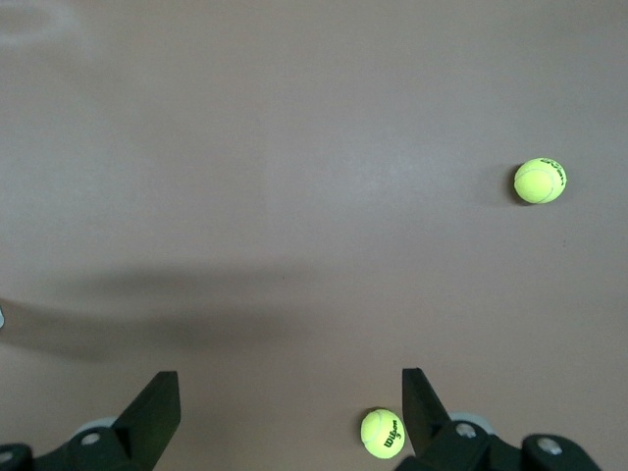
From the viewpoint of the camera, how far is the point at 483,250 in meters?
0.597

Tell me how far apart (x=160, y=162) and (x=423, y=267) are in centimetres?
44.9

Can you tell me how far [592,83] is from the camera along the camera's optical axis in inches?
22.46

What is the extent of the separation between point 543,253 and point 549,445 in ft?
1.908

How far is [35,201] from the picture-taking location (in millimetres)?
610

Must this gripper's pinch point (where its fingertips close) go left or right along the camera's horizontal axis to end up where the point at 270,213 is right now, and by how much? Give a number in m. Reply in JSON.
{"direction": "left", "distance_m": 0.062}

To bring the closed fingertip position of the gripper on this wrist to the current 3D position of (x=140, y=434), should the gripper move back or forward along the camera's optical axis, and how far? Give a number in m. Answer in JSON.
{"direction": "back", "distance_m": 0.046}

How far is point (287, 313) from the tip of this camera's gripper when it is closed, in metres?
0.455

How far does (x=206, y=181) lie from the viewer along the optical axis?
0.601m

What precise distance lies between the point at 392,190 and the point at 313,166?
0.130 m

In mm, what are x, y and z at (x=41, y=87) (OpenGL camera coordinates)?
(-436, 237, -597)

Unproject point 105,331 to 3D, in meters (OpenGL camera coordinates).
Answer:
(-0.349, -0.156, -0.623)

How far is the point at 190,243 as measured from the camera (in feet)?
1.997

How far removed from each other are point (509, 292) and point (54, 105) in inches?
30.84

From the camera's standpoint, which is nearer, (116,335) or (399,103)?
(399,103)

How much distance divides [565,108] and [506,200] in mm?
164

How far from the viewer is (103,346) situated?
2.050 feet

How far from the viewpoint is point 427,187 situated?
1.943 feet

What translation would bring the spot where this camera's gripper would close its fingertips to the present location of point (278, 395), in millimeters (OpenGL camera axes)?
(-52, -202, -459)

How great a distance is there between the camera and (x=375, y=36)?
57.7 cm

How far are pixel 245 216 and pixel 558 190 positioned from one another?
461 mm

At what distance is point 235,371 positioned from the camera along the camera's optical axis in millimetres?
622

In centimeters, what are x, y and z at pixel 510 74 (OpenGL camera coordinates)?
(29.6, 24.9, -57.4)

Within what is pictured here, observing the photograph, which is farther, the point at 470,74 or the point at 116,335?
the point at 116,335
